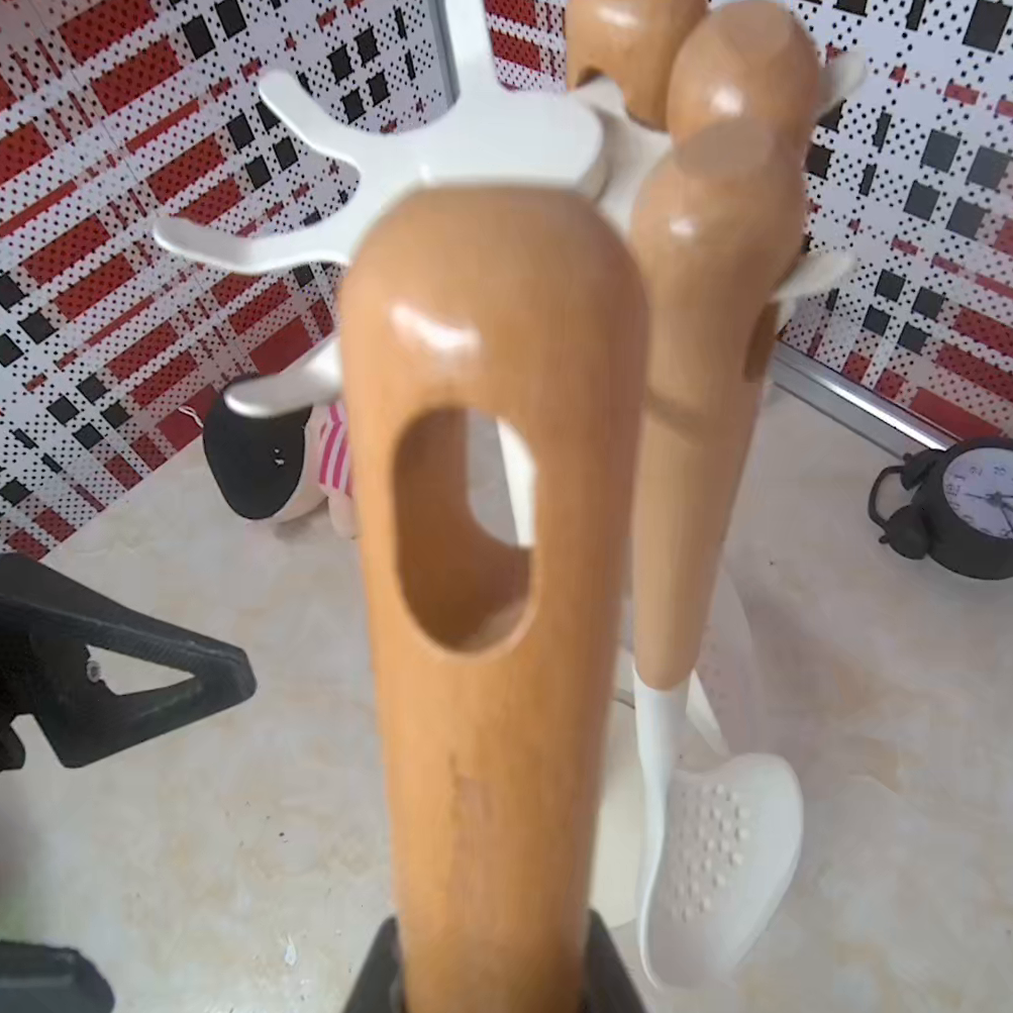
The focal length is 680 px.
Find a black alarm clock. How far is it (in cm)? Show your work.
Location: (986, 514)
Endpoints: (972, 440), (972, 577)
Apparent span = 577 − 440 = 137 px
Real span ≈ 9.0 cm
Distance = focal length × real span ÷ apparent span = 680 × 9.0 ÷ 137 = 44.7 cm
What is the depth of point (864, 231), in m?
0.509
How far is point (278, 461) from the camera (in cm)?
53.4
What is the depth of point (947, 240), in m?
0.468
